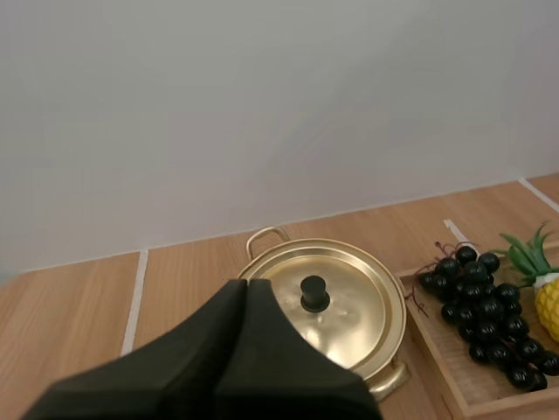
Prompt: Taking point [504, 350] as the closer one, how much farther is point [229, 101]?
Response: Behind point [504, 350], at a greater camera distance, sits point [229, 101], by 91 millimeters.

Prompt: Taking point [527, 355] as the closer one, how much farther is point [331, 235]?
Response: Behind point [527, 355], at a greater camera distance, sits point [331, 235], by 206 millimeters.

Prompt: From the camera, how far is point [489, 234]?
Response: The distance from the camera to point [489, 234] is 474 millimeters.

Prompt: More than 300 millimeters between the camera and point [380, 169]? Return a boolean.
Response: True

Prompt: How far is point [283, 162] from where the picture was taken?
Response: The scene depth at point [283, 162] is 460 millimeters.

